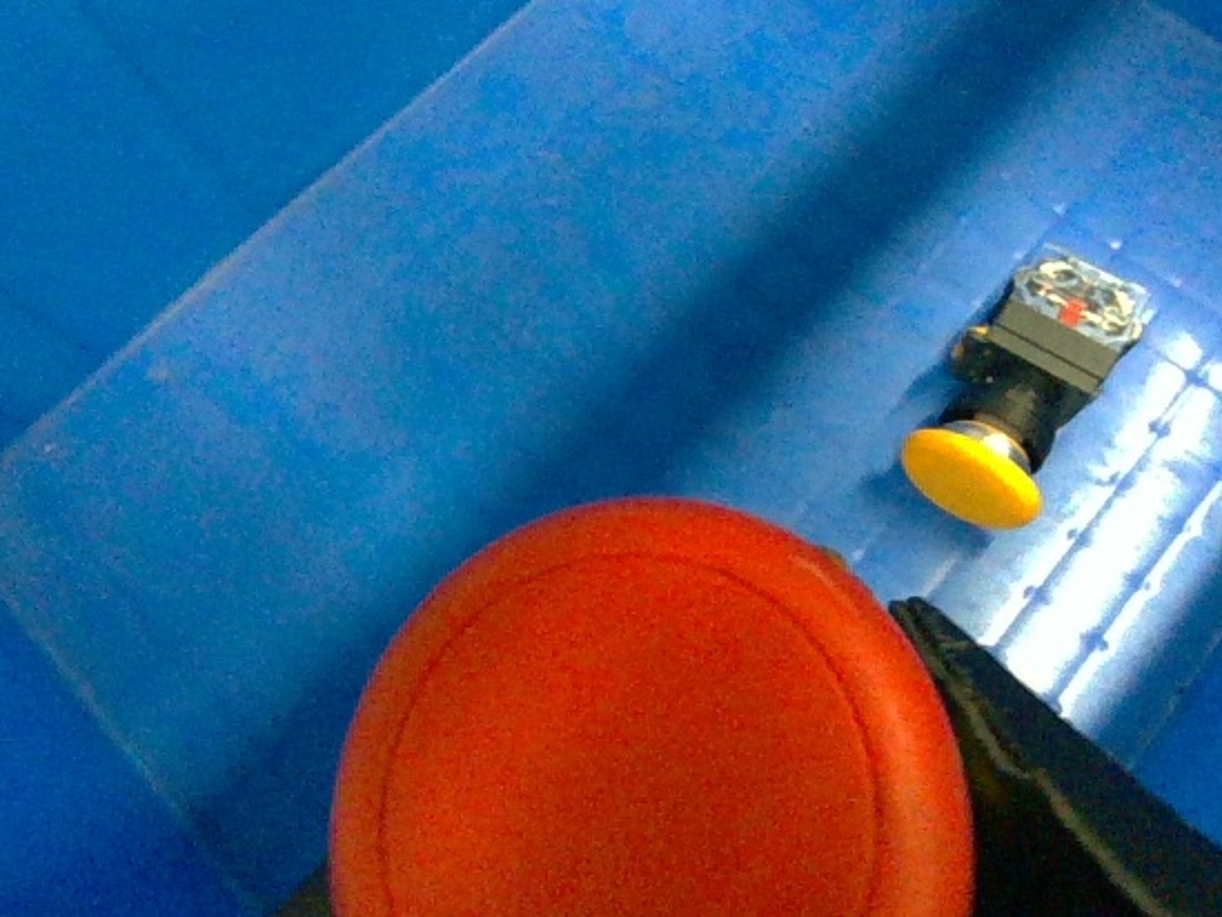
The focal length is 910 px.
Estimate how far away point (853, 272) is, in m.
0.291
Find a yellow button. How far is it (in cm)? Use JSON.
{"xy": [1025, 397], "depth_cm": 24.4}
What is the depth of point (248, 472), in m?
0.271
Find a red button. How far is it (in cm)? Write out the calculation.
Position in the image: (657, 733)
Edges: (352, 722), (949, 722)
Span in the image = 949 - 352 = 597 px
True span: about 4.5 cm
Distance from the camera = focal length * true span / span in the image = 910 * 4.5 / 597 = 6.9 cm
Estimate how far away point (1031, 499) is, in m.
0.231
